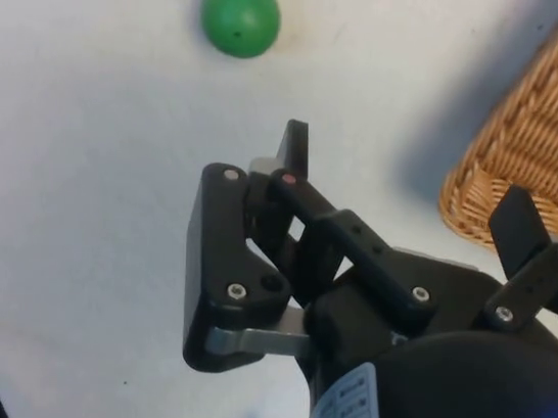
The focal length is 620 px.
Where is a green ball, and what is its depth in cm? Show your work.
Location: (241, 28)
Edge pixels: (203, 29), (278, 29)
Apparent span = 278 - 203 = 75 px
Actual span: about 4.1 cm
Depth = focal length * actual span / apparent span = 620 * 4.1 / 75 = 33.9 cm
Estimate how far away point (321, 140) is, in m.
0.430
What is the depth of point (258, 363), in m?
0.580
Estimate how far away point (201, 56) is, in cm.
38.8
